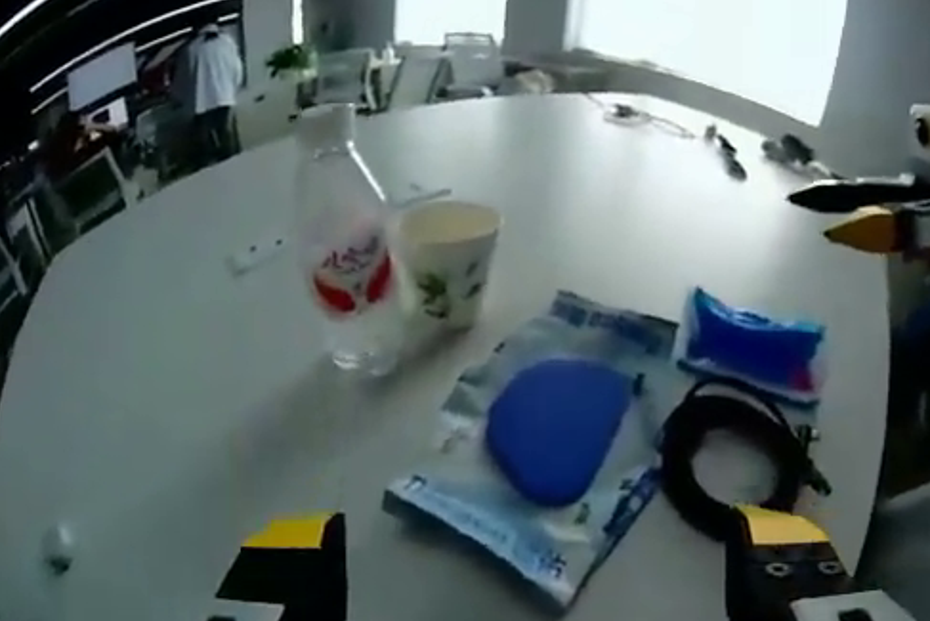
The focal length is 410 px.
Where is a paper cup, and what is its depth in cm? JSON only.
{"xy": [457, 228], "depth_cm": 29.0}
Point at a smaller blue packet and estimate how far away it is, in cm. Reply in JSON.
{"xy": [772, 352], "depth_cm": 28.7}
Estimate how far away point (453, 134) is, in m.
0.73
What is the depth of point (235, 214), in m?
0.45
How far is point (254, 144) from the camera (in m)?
2.16
